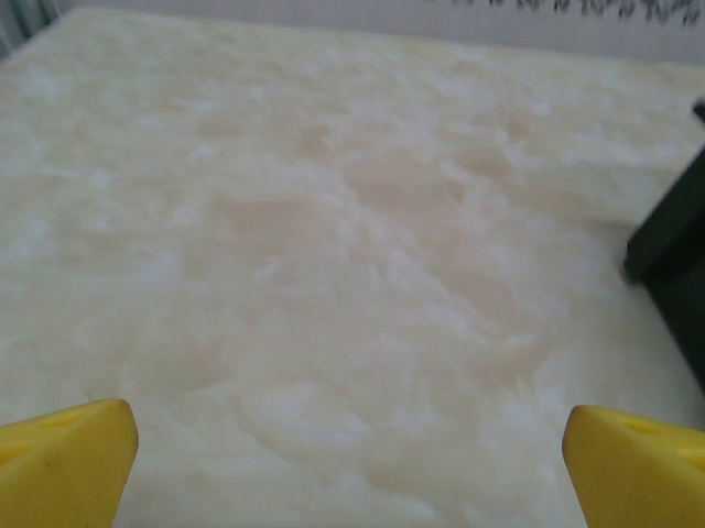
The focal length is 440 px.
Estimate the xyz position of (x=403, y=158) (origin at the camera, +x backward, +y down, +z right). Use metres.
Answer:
(-0.275, -0.069, 0.037)

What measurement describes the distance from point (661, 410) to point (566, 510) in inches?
2.50

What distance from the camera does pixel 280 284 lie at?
0.200m

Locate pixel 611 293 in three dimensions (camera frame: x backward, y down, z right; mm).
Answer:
(-212, 13, 131)

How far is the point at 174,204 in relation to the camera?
0.231 m

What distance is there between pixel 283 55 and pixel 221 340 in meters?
0.282

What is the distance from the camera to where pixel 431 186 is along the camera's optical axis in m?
0.258

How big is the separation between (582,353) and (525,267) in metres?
0.050

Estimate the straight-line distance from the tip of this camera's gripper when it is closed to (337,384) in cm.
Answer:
7.6

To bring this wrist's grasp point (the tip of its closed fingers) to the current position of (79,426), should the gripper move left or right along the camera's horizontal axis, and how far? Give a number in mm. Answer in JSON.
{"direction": "left", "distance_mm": 49}

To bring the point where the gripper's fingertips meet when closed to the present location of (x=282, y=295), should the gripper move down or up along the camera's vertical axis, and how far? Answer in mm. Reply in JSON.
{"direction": "up", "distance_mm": 22}

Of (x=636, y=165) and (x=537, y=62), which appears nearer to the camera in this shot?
(x=636, y=165)

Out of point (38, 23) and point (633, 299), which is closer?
point (633, 299)

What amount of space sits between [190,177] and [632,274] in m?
0.238

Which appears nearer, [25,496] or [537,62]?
[25,496]

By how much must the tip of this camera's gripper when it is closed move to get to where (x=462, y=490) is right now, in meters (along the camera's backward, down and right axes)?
(-0.052, 0.041, 0.039)

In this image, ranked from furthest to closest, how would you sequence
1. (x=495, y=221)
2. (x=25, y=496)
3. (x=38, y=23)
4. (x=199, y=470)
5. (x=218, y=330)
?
(x=38, y=23), (x=495, y=221), (x=218, y=330), (x=199, y=470), (x=25, y=496)

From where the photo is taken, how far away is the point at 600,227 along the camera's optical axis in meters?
0.245

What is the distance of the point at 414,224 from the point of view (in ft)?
0.768

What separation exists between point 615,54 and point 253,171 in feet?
1.268

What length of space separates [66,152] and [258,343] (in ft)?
0.591

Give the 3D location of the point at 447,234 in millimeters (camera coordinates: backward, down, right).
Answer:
(-231, -17, 55)

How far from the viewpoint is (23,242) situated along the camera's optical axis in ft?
0.673

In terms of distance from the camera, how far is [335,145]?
279mm

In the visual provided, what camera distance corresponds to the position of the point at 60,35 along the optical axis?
359 millimetres

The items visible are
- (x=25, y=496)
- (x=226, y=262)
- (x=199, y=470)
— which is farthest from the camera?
(x=226, y=262)

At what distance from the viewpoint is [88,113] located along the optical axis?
0.931 ft
